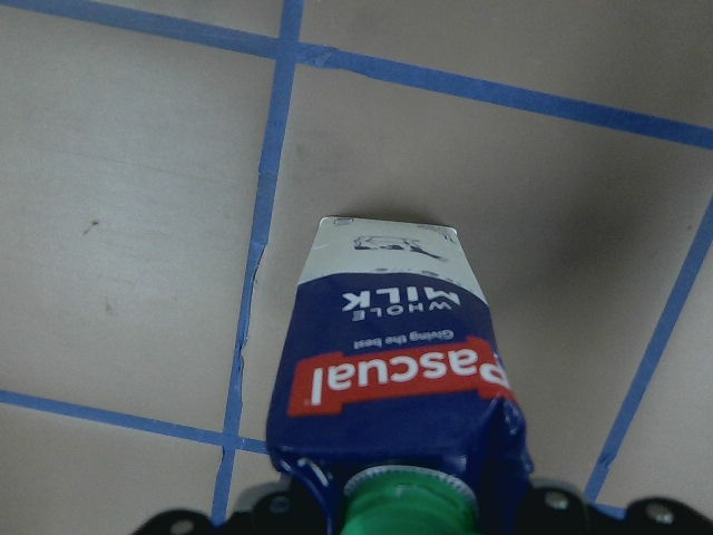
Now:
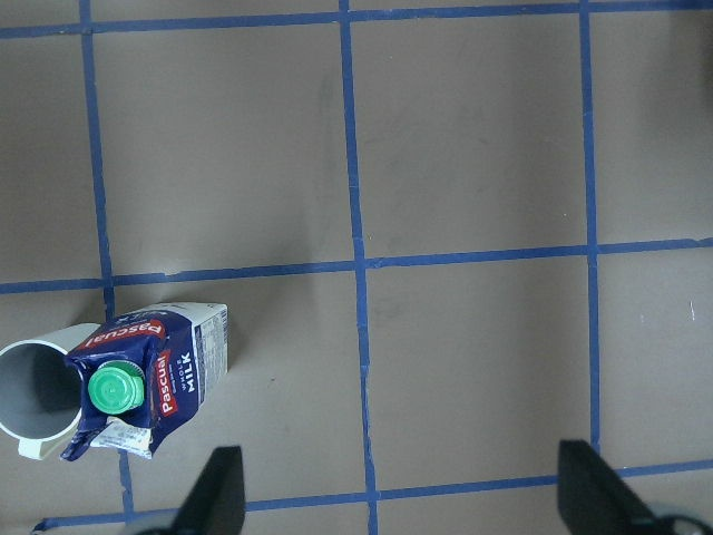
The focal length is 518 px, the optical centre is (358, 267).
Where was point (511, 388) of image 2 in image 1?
[499, 346]
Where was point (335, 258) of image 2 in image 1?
[242, 25]
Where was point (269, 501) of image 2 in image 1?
[73, 402]
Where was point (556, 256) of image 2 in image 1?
[667, 140]
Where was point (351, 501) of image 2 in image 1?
[199, 435]
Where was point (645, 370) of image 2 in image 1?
out of view
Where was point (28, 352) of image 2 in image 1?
out of view
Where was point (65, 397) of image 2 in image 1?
out of view
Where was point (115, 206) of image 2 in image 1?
out of view
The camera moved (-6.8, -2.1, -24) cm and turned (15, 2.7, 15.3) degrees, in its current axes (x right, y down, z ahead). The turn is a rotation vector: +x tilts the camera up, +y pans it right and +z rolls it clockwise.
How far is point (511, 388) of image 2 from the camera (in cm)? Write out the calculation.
In image 1: (499, 346)
Lens distortion: small
With the camera's turn undone = (499, 346) rotated by (-15, -2.7, -15.3) degrees = (517, 450)
Shift in y = 450 - 388 = 62 px
Pixels from centre = 450 - 267 = 183 px
Depth = (focal length * move down - pixels from centre * move ahead) / shift = (518 * (-2.1) - 183 * (-24)) / 62 = (-1087.8 - (-4392)) / 62 = 3304.2 / 62 = 53.3 cm
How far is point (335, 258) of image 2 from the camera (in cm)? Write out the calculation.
In image 1: (242, 25)
Lens distortion: small
With the camera's turn undone = (242, 25) rotated by (-15, -2.7, -15.3) degrees = (187, 210)
Shift in x = 187 - 335 = -148 px
Pixels from centre = 187 - 358 = -171 px
Depth = (focal length * move right - pixels from centre * move ahead) / shift = (518 * (-6.8) - (-171) * (-24)) / (-148) = (-3522.4 - 4104) / (-148) = -7626.4 / (-148) = 51.5 cm
